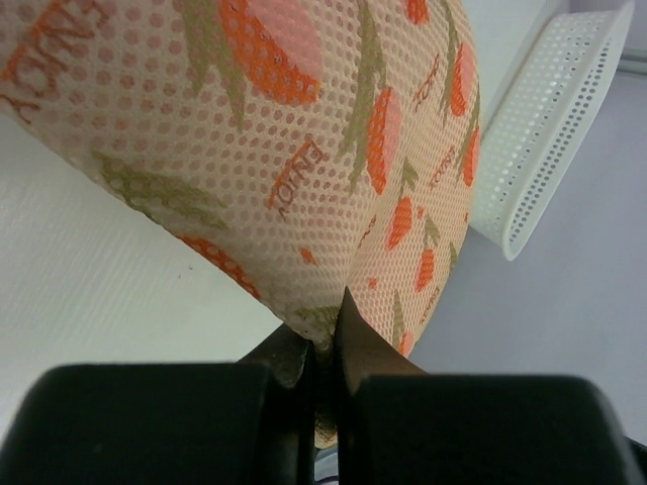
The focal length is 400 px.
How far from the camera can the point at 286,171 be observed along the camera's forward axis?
0.089 m

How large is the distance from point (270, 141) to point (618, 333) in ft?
2.254

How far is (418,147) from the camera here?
14.2 cm

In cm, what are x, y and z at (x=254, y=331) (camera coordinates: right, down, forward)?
(-6.1, 7.2, 32.4)

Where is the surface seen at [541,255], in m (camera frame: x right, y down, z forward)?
(0.355, 0.018, 0.658)

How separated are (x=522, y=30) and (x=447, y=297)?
42.5 cm

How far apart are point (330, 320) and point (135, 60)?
71 millimetres

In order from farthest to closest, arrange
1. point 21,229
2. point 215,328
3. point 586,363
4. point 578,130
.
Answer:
point 578,130 → point 586,363 → point 215,328 → point 21,229

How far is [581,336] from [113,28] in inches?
27.99

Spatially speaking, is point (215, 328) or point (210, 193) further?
point (215, 328)

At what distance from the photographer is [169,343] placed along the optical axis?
10.06 inches

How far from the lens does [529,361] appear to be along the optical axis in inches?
24.81

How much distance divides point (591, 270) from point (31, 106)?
2.385 feet

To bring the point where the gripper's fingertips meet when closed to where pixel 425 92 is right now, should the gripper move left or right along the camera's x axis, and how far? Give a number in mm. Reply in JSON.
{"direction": "right", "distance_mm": 34}

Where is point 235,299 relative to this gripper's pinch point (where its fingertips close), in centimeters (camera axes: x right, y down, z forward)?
(-6.6, 2.2, 13.8)

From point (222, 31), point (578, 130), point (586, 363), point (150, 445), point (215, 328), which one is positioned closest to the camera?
point (150, 445)

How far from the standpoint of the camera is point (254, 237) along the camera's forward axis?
0.085m

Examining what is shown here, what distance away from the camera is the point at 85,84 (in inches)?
2.52

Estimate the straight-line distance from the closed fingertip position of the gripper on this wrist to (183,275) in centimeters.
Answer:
12.1

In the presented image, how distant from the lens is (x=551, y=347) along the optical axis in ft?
2.036

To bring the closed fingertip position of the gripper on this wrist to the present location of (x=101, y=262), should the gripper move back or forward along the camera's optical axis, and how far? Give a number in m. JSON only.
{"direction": "forward", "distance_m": 0.045}

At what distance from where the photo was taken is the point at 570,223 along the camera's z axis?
65.0cm

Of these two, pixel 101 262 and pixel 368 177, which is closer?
pixel 368 177

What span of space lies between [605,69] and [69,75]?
0.753 metres

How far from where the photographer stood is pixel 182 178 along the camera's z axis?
7.6 cm

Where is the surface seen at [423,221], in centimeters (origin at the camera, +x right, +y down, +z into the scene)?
(4.1, -1.0, 17.4)

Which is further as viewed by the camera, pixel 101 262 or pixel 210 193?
pixel 101 262
